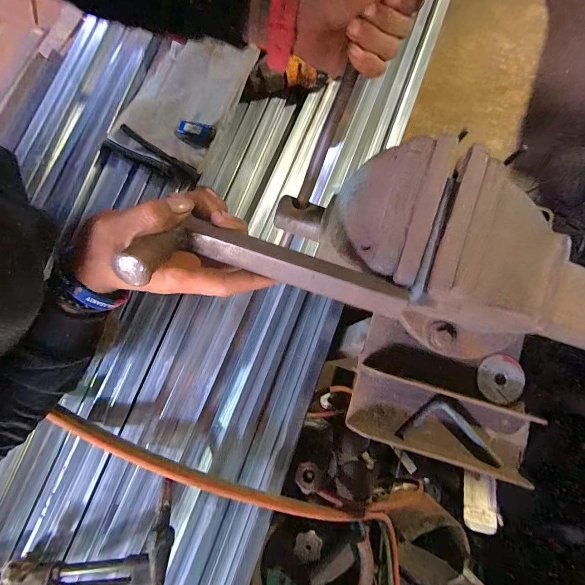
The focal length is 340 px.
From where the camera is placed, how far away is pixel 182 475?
433 mm

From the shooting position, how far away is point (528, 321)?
0.313 meters

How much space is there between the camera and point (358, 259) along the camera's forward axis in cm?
27.7

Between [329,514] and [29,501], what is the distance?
1.414ft

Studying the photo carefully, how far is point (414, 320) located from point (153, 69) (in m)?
0.640

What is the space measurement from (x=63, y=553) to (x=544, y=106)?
92.42 inches

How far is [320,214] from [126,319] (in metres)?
0.325

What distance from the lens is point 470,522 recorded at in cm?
94.5

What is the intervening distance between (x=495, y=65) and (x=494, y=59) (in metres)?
0.024

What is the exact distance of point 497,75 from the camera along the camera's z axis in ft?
4.704

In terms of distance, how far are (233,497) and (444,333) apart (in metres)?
0.345

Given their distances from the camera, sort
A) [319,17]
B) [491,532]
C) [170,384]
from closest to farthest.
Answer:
[319,17] → [170,384] → [491,532]

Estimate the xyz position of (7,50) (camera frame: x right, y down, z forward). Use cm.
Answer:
(-119.5, -101.2, 140.5)

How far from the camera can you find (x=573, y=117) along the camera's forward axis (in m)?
1.590

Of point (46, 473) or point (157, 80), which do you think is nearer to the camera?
point (46, 473)

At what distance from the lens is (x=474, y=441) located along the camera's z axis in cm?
43.0

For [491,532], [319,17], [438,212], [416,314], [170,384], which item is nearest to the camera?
[438,212]

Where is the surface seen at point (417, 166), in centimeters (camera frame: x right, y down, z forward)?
(10.0, -10.1, 26.9)

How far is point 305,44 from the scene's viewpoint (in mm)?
305

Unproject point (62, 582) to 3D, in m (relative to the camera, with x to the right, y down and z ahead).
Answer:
(-0.272, 0.342, 0.397)

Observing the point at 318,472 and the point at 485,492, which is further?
the point at 485,492

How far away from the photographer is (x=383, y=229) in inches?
10.85
